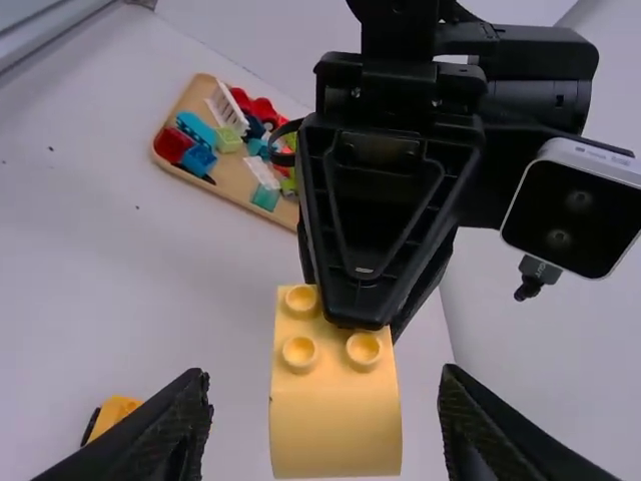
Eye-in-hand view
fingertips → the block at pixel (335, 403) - 0.4 centimeters.
